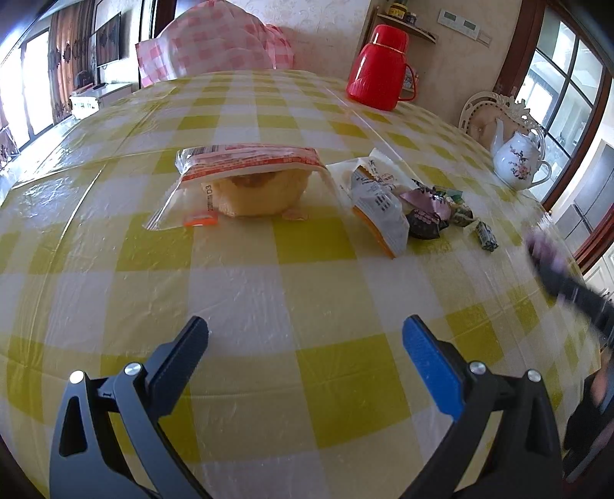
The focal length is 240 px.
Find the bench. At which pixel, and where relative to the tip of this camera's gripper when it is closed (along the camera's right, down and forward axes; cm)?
[250, 288], offset (-3.3, -1.4, 0.5)

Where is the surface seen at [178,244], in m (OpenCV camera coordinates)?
(-0.086, -0.006, 0.143)

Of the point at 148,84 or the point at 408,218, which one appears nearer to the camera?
the point at 408,218

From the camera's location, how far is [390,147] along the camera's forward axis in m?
0.325

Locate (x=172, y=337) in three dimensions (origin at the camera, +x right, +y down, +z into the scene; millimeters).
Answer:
(-71, 45, 106)

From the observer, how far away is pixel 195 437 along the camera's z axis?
0.253ft

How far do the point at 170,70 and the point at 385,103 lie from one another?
864mm

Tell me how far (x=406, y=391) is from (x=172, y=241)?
176 millimetres

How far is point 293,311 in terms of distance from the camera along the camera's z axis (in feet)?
0.433

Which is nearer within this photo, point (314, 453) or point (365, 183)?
point (314, 453)

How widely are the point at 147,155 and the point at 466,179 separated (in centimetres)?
48.4

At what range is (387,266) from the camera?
0.168 meters

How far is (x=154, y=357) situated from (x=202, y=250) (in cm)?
8.6

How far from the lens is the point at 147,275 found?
0.123 meters

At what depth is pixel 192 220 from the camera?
0.154m

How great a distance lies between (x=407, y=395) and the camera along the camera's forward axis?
0.359ft

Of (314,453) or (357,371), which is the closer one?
(314,453)

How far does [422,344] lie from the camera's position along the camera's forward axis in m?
0.088
